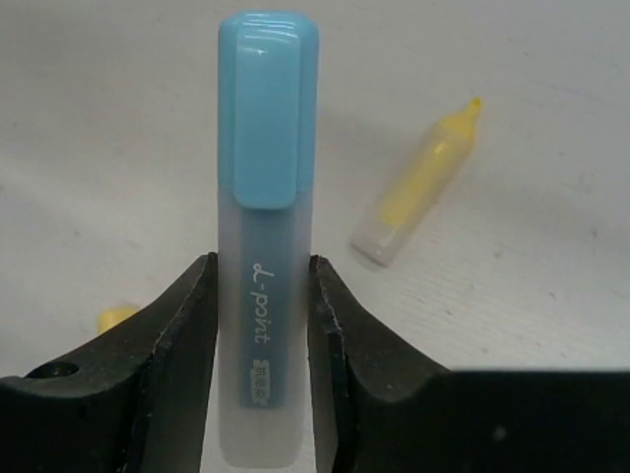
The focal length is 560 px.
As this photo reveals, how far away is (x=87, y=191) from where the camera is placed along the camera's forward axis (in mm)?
328

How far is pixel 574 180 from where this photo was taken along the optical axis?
287mm

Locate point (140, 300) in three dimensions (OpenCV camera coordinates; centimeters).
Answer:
(-9.7, 3.6, 30.4)

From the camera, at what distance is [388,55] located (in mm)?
322

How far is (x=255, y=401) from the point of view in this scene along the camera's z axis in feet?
0.482

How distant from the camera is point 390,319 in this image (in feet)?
0.926

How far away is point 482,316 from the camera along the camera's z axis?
0.276 m

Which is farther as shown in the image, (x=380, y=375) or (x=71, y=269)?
(x=71, y=269)

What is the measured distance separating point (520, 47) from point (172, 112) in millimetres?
207

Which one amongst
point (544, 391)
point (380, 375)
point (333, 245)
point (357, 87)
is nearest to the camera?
point (544, 391)

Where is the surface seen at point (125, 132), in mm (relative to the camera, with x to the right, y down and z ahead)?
(-118, -64, 336)

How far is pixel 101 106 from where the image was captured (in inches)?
13.52

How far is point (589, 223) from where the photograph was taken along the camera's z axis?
28.0cm

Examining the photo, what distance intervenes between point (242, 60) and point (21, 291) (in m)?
0.260

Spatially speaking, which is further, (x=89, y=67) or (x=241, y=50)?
(x=89, y=67)

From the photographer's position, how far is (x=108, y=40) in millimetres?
357

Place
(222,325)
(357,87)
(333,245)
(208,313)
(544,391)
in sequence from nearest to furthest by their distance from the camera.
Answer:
(544,391)
(208,313)
(222,325)
(333,245)
(357,87)

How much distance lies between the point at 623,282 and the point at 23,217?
1.092 ft

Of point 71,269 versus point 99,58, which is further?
point 99,58

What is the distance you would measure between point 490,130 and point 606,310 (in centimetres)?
10.6

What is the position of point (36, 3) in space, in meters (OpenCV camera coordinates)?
(-0.199, -0.166, 0.376)

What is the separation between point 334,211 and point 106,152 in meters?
0.148

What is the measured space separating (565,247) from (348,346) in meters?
0.225
